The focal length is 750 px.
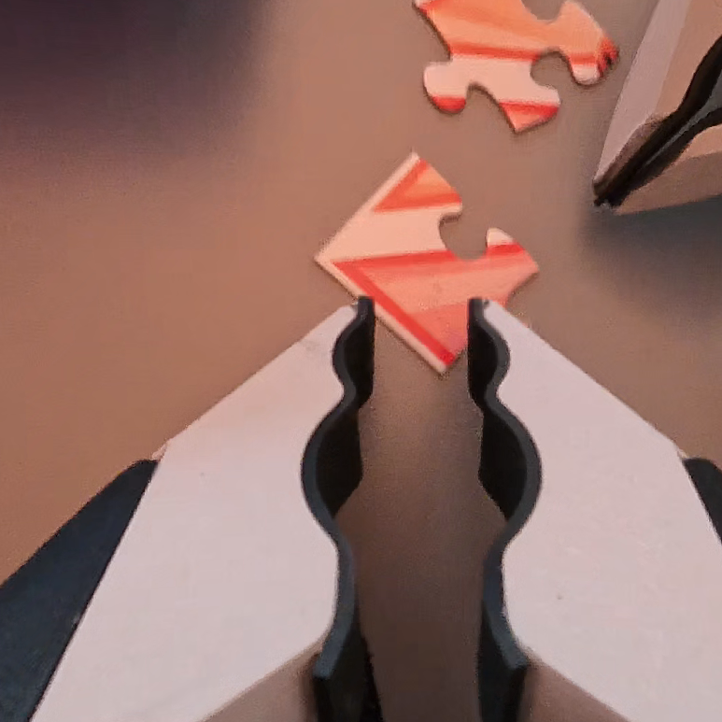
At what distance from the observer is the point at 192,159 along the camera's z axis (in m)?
0.17

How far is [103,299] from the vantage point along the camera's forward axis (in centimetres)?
16.6

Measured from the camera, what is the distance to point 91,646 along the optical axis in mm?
72

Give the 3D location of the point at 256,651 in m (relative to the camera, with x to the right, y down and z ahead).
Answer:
(-0.009, 0.027, 0.071)

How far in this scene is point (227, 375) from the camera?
0.16 m

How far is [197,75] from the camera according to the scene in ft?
0.57

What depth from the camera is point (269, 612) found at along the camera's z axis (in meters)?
0.07

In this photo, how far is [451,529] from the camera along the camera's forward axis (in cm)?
15.8

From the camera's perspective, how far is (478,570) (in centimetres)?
15.7

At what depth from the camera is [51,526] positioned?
158 millimetres
